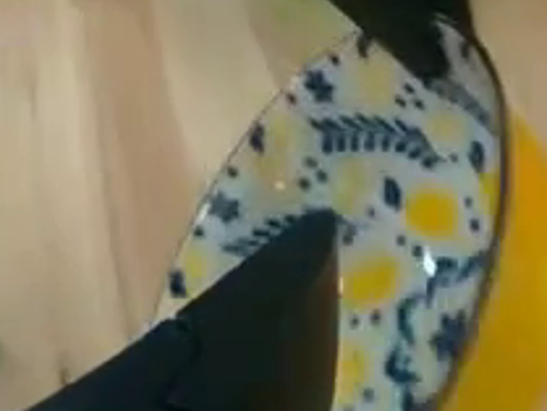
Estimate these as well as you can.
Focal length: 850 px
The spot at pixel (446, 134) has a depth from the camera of 189 millimeters.
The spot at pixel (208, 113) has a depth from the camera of 366 millimeters.
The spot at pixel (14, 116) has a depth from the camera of 410 millimeters.
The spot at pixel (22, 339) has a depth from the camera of 326 millimeters.
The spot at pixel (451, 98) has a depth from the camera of 184 millimeters.
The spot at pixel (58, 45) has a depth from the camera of 434 millimeters.
